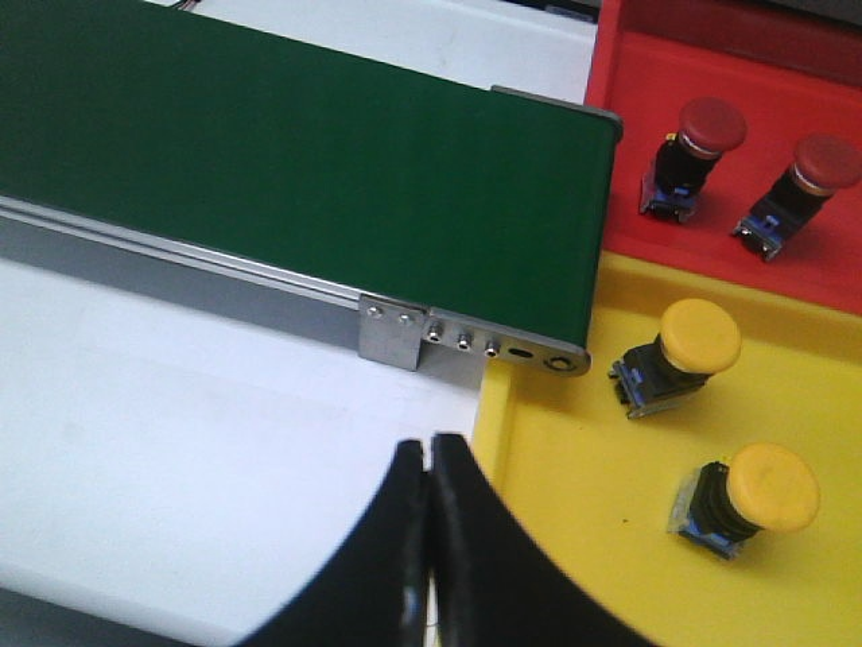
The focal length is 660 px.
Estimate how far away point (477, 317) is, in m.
0.31
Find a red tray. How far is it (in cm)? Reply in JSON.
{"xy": [788, 68], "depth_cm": 51.4}
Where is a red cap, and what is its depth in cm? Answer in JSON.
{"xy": [710, 121], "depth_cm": 37.1}
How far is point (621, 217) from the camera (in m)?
0.43
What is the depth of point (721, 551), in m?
0.32
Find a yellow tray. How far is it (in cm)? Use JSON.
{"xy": [587, 477], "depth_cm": 34.6}
